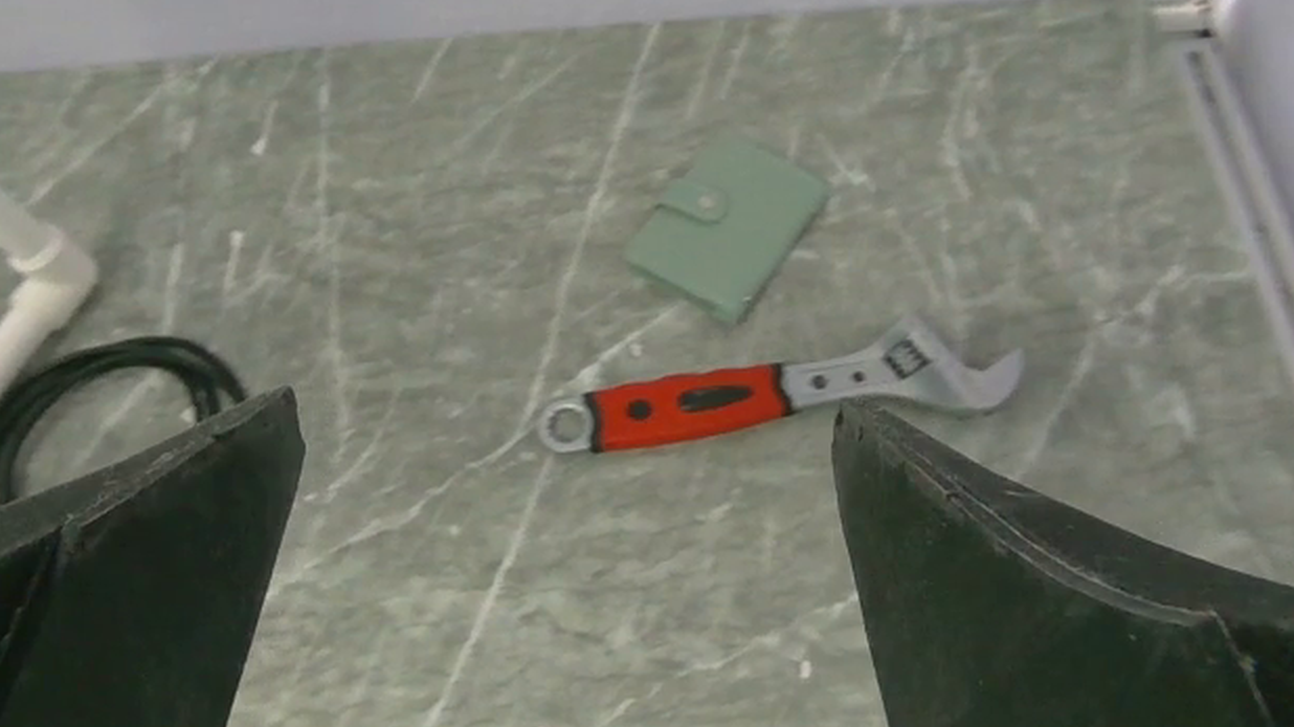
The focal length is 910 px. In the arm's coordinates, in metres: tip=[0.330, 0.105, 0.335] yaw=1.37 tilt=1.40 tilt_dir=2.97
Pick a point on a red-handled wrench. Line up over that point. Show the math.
Red-handled wrench: pixel (675, 409)
Where the gripper would land: (691, 688)
Offset right in the picture ~ -0.001 m
Offset up in the picture ~ 0.136 m
Picture right, in the arm's axes = (cos(yaw), sin(yaw)) = (cos(1.37), sin(1.37)) = (0.199, 0.980)
Picture up, in the arm's axes = (-sin(yaw), cos(yaw)) = (-0.980, 0.199)
Move = offset right * picture right + offset up * picture up = -0.001 * (0.199, 0.980) + 0.136 * (-0.980, 0.199) = (-0.133, 0.026) m
Target = tip + move = (0.330, 0.105) + (-0.133, 0.026) = (0.197, 0.131) m
Length of the move = sqrt((-0.133)**2 + 0.026**2) = 0.136 m
Lined up before moving (within 0.02 m)? 0.136 >= 0.02, so no
